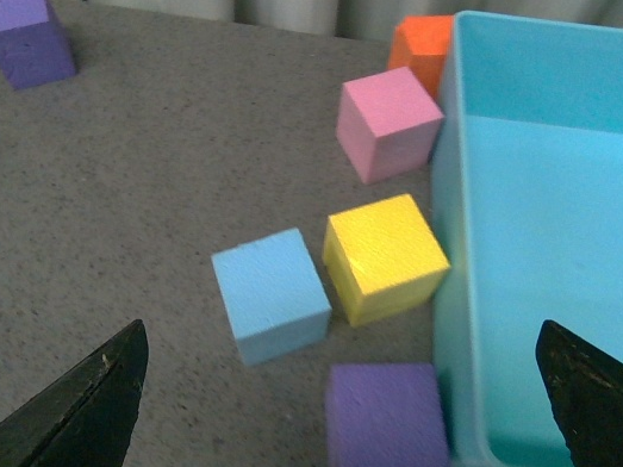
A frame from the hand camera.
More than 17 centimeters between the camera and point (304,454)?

Yes.

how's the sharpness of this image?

A bit soft and blurry

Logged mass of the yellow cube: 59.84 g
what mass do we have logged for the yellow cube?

The yellow cube's logged mass is 59.84 g.

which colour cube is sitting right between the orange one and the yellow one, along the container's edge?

Pink

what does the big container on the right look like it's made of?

It looks like it's made of smooth plastic.

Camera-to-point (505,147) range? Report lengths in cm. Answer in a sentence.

The distance between the lens and point (505,147) is 43.0 centimeters.

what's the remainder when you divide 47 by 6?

It's 5

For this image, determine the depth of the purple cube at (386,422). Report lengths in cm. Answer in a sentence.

The purple cube at (386,422) sits 25.1 centimeters from the camera.

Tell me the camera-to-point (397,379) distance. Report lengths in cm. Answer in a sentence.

Point (397,379) sits 26.2 centimeters from the camera.

